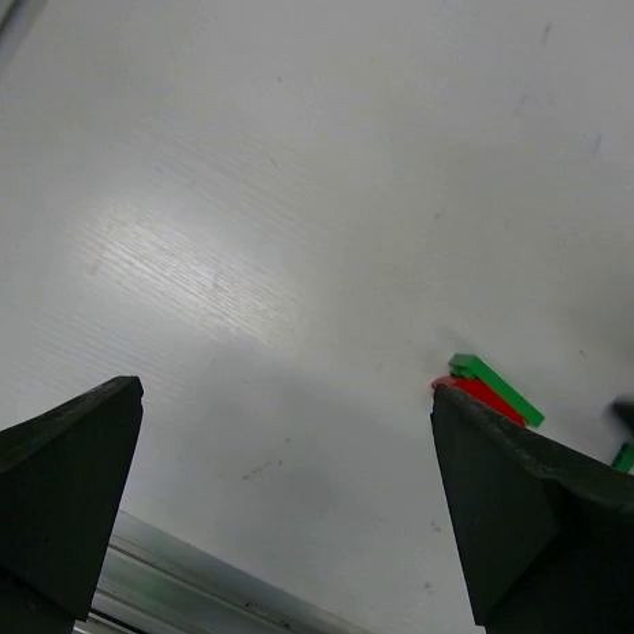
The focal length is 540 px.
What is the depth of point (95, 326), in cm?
33.9
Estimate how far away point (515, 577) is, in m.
0.09
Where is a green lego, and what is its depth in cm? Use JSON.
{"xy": [467, 366], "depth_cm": 34.0}
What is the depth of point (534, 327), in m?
0.38
